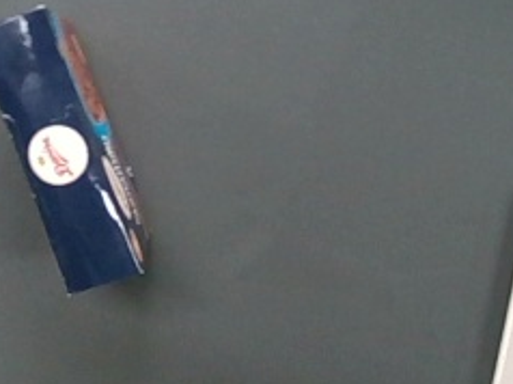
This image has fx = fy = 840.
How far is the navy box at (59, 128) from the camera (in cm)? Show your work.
Real span ≈ 15.4 cm
Endpoints: (16, 15), (118, 279)
Span in pixels = sqrt((118 - 16)^2 + (279 - 15)^2) = 283 px
Depth = focal length * real span / span in pixels = 840 * 15.4 / 283 = 45.7 cm
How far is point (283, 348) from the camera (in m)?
0.59
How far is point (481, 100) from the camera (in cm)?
57.3
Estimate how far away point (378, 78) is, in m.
0.57
